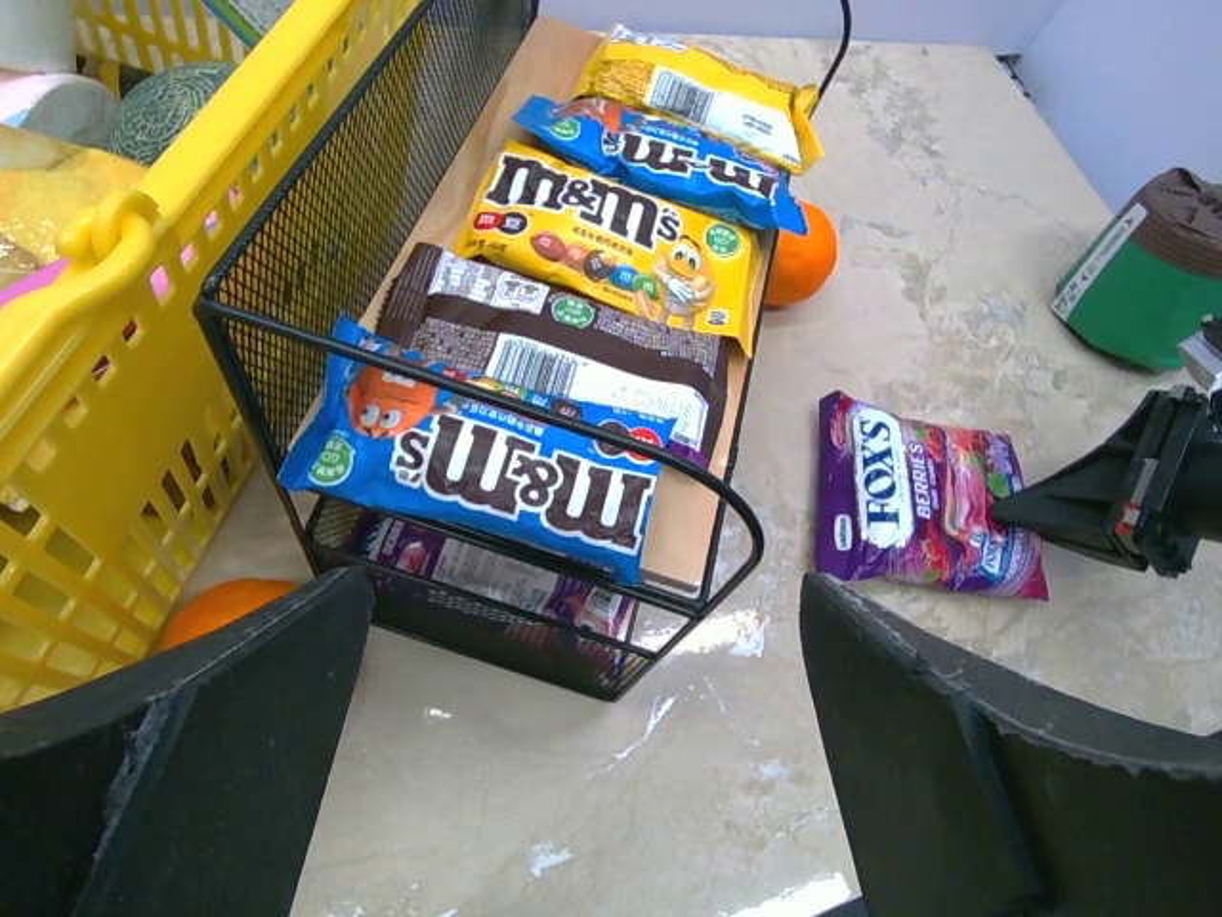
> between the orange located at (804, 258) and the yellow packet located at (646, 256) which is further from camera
It's the orange.
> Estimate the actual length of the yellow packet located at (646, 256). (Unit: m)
My estimate is 0.120 m.
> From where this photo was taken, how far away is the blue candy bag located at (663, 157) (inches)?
I'd say 12.9 in.
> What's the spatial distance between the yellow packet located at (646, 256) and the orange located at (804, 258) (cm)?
Roughly 23.8 cm.
